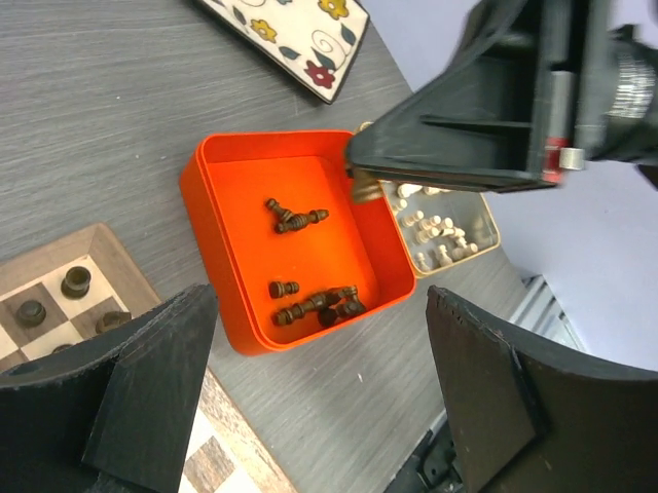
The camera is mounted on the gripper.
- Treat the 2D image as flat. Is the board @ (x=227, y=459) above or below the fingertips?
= below
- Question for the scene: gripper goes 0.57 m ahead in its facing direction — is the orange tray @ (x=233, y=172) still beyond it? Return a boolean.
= false
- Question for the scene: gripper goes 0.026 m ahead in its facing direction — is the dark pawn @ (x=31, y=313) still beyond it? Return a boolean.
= true
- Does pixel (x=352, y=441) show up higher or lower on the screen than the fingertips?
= lower
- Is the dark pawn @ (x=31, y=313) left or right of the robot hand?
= left
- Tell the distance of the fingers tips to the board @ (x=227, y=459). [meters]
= 0.205
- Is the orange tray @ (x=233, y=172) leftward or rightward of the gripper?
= left
